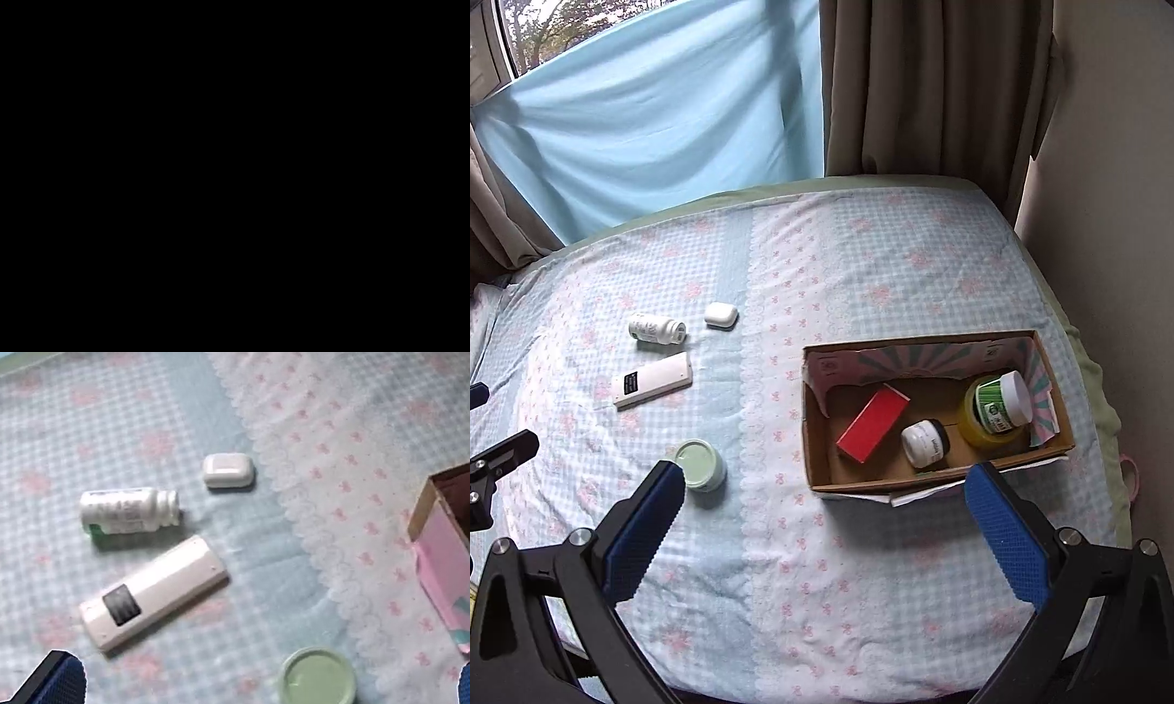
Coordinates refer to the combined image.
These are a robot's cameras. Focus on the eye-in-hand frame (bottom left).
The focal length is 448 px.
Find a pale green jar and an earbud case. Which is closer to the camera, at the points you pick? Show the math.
Pale green jar: pixel (318, 686), depth ≈ 36.6 cm
Earbud case: pixel (229, 471), depth ≈ 50.2 cm
Comparison: 36.6 < 50.2
Answer: pale green jar
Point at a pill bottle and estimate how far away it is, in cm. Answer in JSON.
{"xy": [130, 511], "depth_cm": 45.0}
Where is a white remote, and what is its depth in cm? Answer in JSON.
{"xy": [155, 592], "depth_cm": 43.1}
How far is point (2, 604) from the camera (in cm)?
43.1
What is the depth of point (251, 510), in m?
0.497
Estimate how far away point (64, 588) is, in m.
0.443
